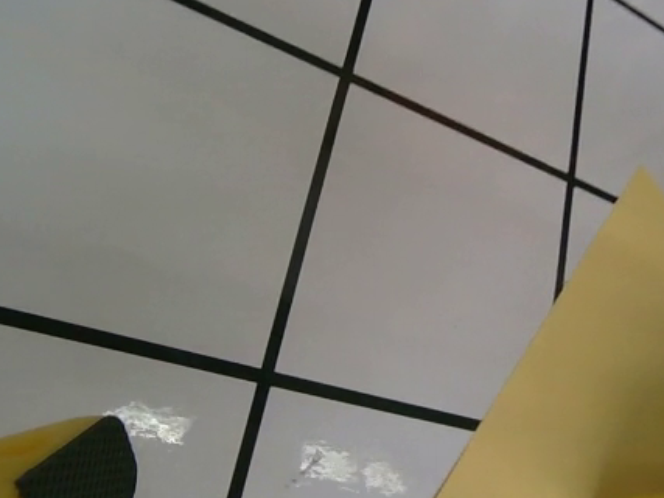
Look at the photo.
The yellow paper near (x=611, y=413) has a depth from the camera of nine inches.
From the hand's current position, the yellow paper is to the right.
